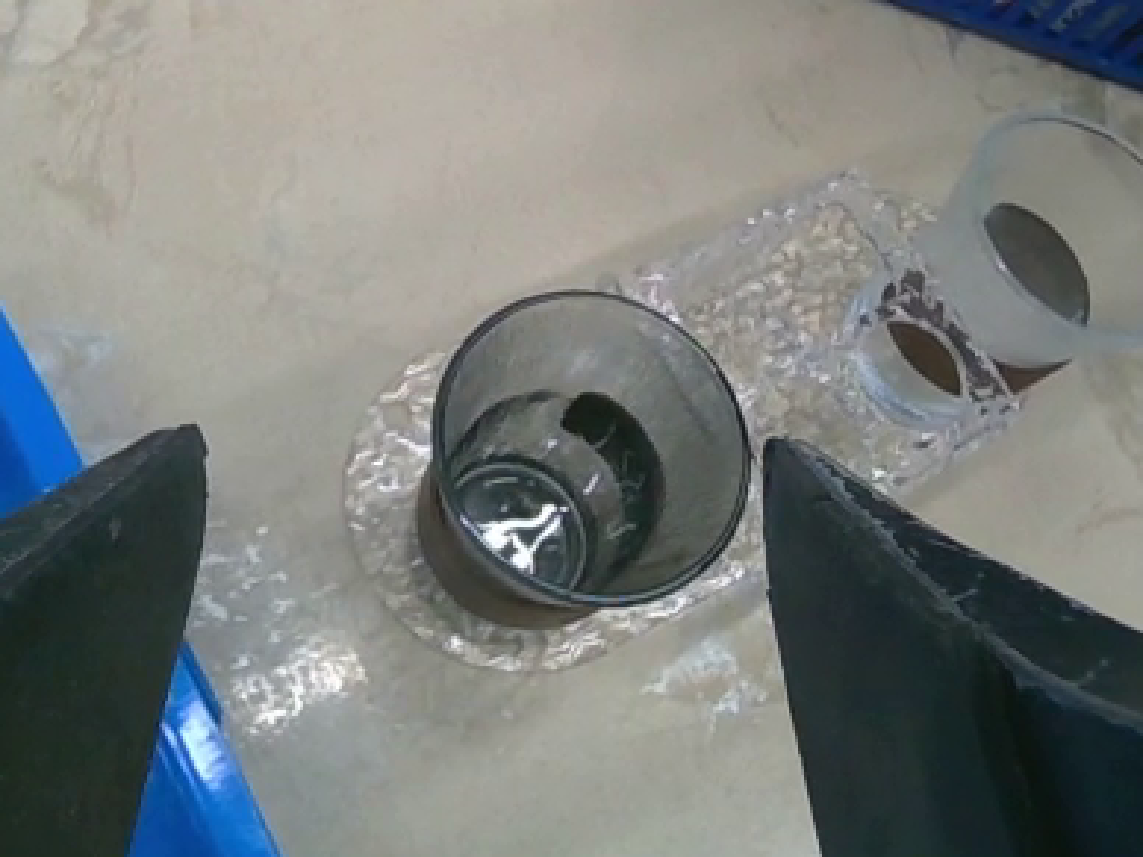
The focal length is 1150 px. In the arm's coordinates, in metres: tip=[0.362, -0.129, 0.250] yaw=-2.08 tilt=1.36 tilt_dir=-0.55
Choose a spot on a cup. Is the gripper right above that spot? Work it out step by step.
Cup: pixel (1064, 251)
Spot straight below the gripper: (353, 724)
Error right in the picture ≈ 0.237 m
Error up in the picture ≈ 0.159 m
Picture right, in the arm's axes = (cos(yaw), sin(yaw)) = (cos(-2.08), sin(-2.08)) = (-0.487, -0.873)
Picture up, in the arm's axes = (-sin(yaw), cos(yaw)) = (0.873, -0.487)
Move = error right × picture right + error up × picture up = 0.237 × (-0.487, -0.873) + 0.159 × (0.873, -0.487) = (0.023, -0.284) m
Target = tip + move = (0.362, -0.129) + (0.023, -0.284) = (0.385, -0.413) m
Distance to move = √(0.023² + (-0.284)²) = 0.285 m
Lined up (within 0.02 m)? 0.285 ≥ 0.02, so no
